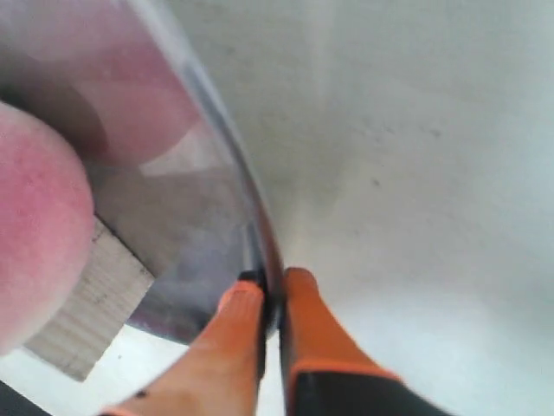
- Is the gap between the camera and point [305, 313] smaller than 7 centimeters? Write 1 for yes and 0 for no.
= 0
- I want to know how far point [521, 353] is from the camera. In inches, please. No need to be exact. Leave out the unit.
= 6
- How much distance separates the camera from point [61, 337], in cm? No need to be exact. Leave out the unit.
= 14
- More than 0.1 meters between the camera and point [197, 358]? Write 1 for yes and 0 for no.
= 0
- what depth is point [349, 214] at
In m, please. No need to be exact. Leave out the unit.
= 0.15
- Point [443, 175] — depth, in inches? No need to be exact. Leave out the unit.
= 5
